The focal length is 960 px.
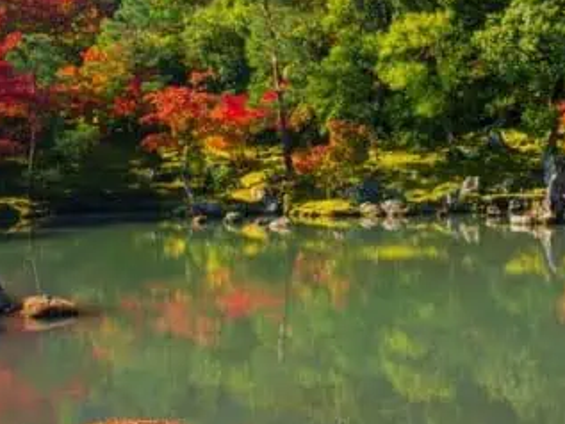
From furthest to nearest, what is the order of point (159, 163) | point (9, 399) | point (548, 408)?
point (159, 163) → point (9, 399) → point (548, 408)

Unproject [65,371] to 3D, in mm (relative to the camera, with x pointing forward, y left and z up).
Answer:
(15325, 3089, -2311)

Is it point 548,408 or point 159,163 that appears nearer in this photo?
point 548,408

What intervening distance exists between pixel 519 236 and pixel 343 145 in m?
9.26

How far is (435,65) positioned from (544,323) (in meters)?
18.0

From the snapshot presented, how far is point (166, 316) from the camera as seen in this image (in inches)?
736

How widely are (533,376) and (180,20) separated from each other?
1293 inches

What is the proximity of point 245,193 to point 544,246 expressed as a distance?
13.2m

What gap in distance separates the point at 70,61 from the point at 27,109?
952 centimetres

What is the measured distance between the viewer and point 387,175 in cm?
3241

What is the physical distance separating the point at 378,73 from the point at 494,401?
72.5 ft

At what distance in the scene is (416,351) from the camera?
49.1 ft

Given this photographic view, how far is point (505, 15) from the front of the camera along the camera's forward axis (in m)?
30.9

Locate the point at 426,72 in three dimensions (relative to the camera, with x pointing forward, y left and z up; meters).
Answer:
(31.90, -4.88, 4.72)

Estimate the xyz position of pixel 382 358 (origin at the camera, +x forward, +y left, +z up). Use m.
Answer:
(14.76, -1.56, -2.21)

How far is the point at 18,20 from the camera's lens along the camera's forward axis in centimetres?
4317

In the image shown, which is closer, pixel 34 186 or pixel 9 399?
pixel 9 399

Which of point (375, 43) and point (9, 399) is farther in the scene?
point (375, 43)

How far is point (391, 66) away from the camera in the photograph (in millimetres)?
32238

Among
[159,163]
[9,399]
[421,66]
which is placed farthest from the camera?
[159,163]

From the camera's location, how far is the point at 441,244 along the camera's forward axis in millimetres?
24432

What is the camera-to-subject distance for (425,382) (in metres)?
13.3

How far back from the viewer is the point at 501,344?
14805 mm
